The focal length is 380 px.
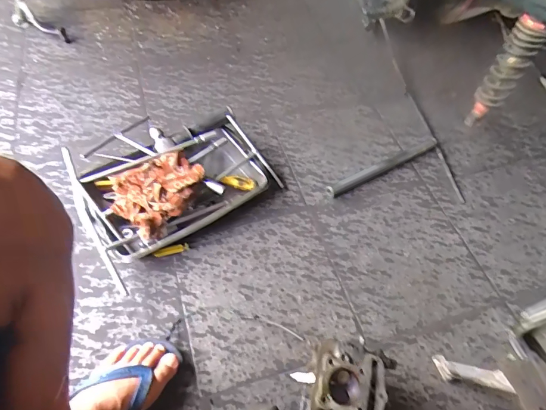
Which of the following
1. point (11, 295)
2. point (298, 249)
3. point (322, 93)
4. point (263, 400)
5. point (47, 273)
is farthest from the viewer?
point (322, 93)

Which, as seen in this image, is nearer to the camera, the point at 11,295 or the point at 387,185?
the point at 11,295

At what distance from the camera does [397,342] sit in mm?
675

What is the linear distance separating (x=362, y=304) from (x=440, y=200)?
0.329m

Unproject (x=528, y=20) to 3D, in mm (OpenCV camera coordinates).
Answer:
(507, -366, 756)

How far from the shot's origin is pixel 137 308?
2.213 feet

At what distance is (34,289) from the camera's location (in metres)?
0.318

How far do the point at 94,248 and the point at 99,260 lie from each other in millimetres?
33

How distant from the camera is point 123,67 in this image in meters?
1.028

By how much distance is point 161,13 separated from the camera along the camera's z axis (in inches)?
46.72

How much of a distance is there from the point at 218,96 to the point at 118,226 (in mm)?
454

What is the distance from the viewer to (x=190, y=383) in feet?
2.010

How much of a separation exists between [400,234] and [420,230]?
0.047 metres

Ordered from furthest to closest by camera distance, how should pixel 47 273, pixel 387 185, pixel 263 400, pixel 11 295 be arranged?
1. pixel 387 185
2. pixel 263 400
3. pixel 47 273
4. pixel 11 295

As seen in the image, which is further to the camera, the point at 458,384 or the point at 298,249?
the point at 298,249

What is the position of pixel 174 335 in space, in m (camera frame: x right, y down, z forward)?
(-0.167, 0.223, 0.649)

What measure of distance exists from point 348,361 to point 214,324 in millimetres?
242

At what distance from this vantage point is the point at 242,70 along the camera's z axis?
1.046 meters

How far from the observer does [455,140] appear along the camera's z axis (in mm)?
967

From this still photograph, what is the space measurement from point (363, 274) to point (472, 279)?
8.40 inches

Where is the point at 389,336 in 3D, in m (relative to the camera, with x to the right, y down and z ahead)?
(0.208, 0.235, 0.681)

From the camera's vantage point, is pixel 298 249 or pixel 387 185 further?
pixel 387 185

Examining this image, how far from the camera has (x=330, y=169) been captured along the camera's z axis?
0.893 meters
